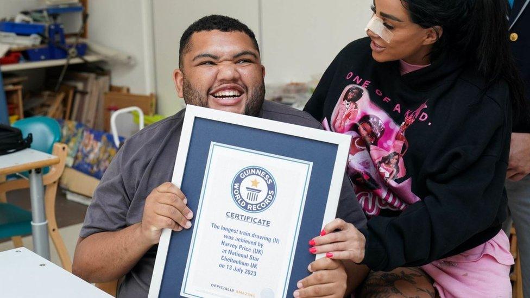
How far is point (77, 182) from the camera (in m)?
5.359
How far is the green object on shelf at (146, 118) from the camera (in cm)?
548.8
